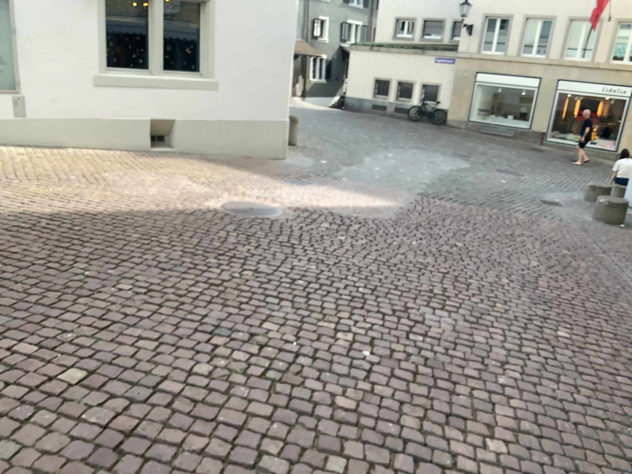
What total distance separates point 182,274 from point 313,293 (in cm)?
99

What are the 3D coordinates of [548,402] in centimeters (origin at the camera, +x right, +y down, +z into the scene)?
(127, 88, 282)

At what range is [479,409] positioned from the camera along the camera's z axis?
265 centimetres

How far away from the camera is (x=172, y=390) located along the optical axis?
2.43 meters

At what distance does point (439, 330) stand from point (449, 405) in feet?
3.07

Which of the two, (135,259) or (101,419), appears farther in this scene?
(135,259)

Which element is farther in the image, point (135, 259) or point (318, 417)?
point (135, 259)

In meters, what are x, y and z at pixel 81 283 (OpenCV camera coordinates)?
(-1.52, 0.31, 3.51)

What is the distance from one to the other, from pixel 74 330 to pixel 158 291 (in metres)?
0.76

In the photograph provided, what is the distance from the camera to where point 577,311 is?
4414 millimetres

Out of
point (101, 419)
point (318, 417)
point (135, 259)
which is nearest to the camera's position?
point (101, 419)

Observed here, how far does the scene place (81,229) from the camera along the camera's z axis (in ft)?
15.5

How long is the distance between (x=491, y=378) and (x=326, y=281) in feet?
5.14

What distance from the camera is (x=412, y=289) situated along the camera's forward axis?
14.1 ft

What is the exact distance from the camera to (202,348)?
2854mm

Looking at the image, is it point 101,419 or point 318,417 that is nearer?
point 101,419

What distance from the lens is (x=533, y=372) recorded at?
3.14m

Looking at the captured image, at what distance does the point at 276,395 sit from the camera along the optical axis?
251cm

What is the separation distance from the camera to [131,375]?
2494mm

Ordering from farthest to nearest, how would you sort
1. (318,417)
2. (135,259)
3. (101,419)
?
(135,259) → (318,417) → (101,419)

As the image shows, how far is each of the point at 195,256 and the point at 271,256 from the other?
671mm

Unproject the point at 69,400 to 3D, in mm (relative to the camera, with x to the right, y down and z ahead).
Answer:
(-1029, 693, 2250)

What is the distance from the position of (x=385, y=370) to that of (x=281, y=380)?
61cm
